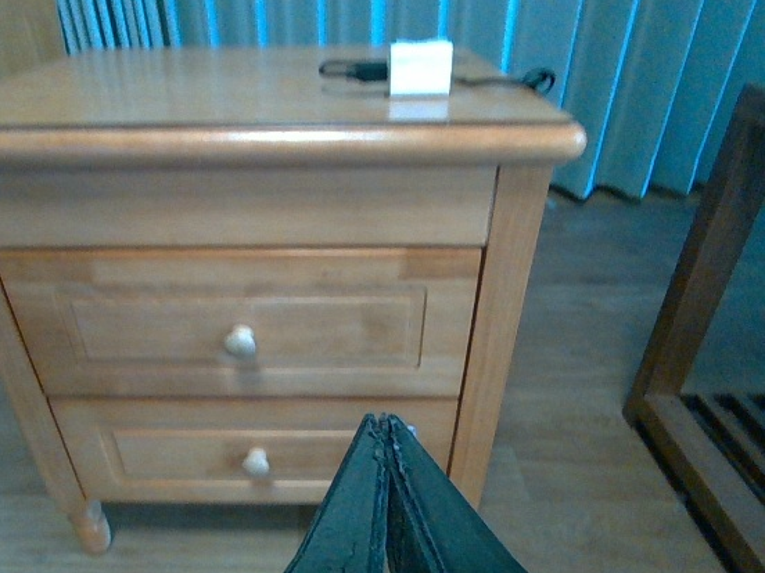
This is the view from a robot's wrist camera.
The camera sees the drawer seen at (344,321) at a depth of 0.442 metres.
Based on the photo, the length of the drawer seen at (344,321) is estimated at 0.365 metres.
